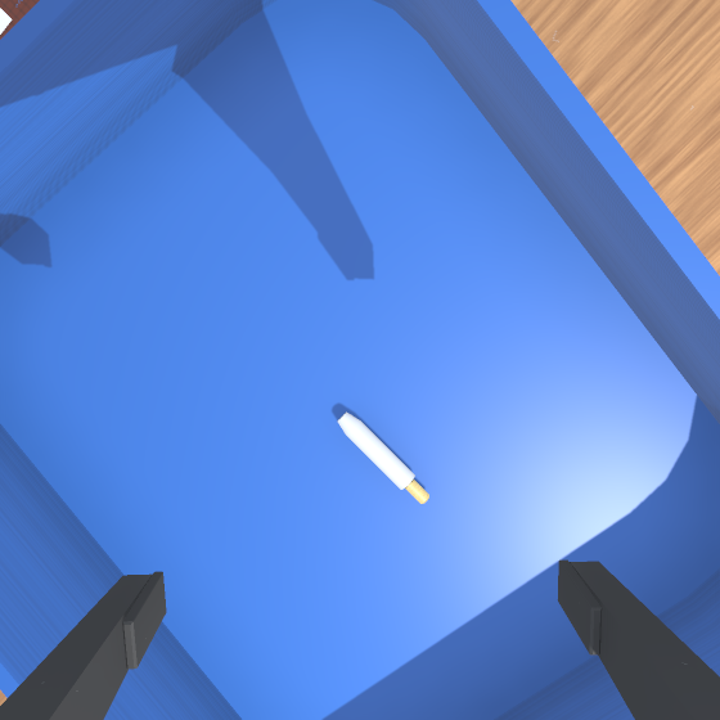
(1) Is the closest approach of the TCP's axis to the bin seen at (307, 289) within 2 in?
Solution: no
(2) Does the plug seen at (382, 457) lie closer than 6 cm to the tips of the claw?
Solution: no
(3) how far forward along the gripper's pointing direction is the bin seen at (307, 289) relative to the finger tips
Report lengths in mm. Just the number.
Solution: 130
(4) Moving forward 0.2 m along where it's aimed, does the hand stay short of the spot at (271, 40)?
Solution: no
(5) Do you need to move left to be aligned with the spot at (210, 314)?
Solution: yes
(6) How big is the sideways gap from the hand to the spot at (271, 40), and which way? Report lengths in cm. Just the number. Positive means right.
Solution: -3.5
